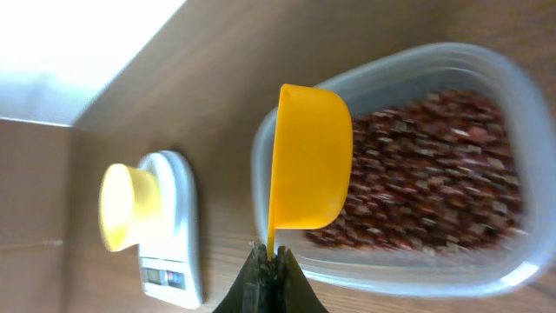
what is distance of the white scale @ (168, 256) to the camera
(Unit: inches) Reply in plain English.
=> The depth of the white scale @ (168, 256) is 15.8in.
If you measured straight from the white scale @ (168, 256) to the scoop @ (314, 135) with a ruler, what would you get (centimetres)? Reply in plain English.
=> The Euclidean distance from the white scale @ (168, 256) to the scoop @ (314, 135) measures 36.9cm.
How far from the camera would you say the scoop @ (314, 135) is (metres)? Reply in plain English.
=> Seen from the camera, the scoop @ (314, 135) lies at a depth of 0.109m.
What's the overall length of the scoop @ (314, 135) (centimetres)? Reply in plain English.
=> The object referred to as the scoop @ (314, 135) is roughly 5.9cm long.
